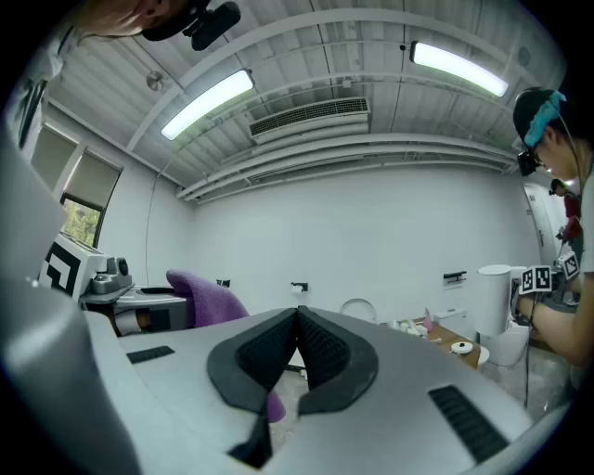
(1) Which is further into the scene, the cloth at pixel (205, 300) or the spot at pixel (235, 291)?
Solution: the spot at pixel (235, 291)
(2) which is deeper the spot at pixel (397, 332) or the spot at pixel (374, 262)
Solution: the spot at pixel (374, 262)
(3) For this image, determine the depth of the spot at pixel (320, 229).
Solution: 160 centimetres
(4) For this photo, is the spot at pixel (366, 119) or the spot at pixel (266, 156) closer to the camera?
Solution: the spot at pixel (366, 119)
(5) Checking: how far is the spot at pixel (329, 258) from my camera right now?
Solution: 150 centimetres
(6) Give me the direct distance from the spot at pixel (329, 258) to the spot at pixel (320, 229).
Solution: 35 centimetres
